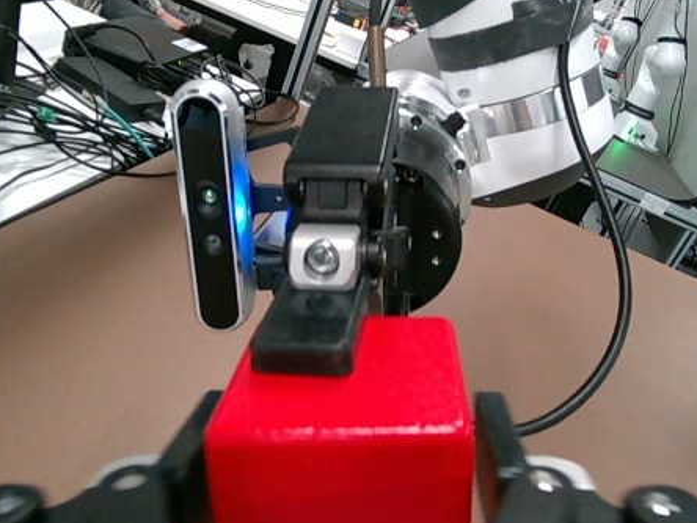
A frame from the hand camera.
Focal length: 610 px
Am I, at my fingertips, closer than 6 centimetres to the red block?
yes
